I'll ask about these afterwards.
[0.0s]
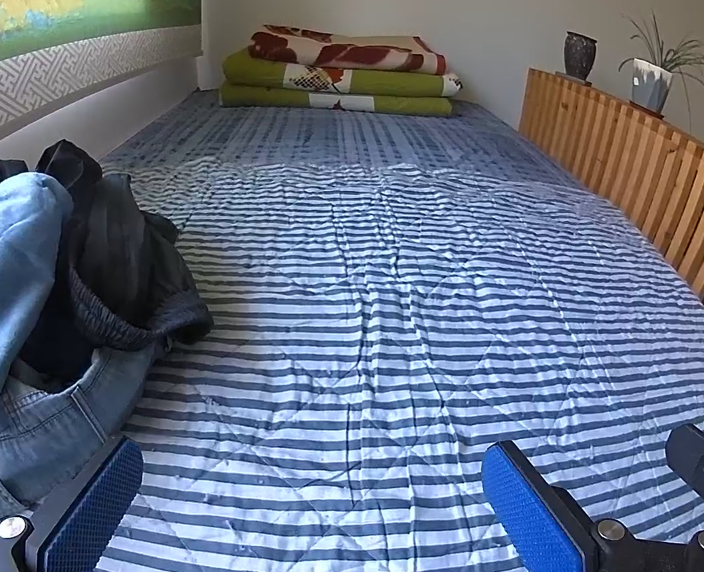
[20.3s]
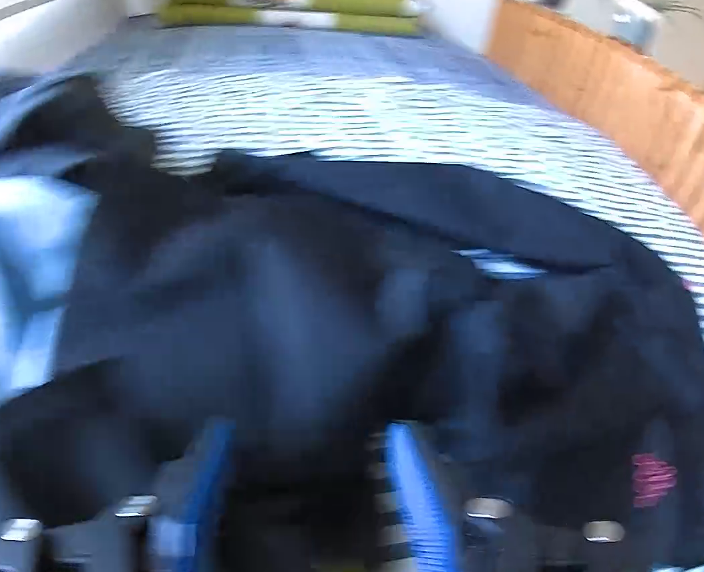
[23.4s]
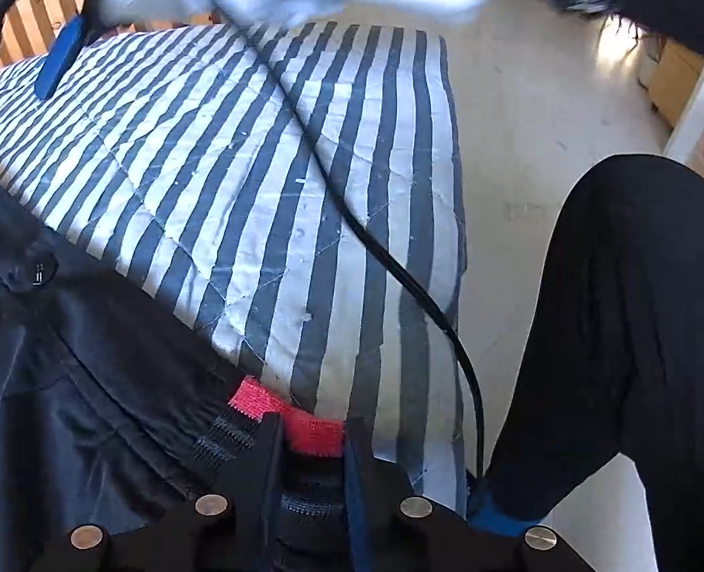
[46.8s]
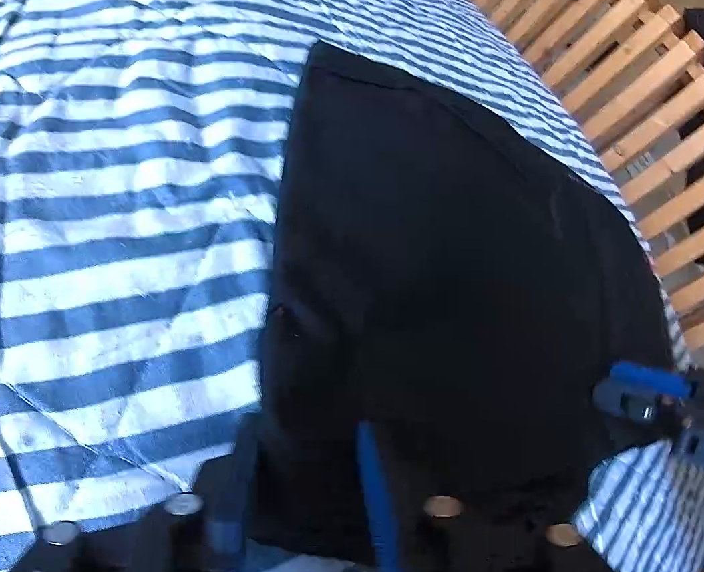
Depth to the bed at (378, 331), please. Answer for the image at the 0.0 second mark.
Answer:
18.2 inches
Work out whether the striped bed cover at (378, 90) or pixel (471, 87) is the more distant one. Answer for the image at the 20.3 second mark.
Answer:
pixel (471, 87)
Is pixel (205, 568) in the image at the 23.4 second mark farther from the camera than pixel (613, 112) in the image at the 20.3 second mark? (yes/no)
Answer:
no
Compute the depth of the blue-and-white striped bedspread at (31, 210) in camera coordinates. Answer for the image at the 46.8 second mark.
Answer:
4.4 inches
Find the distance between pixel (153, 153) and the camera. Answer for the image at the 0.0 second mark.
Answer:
36.7 inches
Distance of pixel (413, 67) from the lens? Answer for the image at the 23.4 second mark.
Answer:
12.0 inches
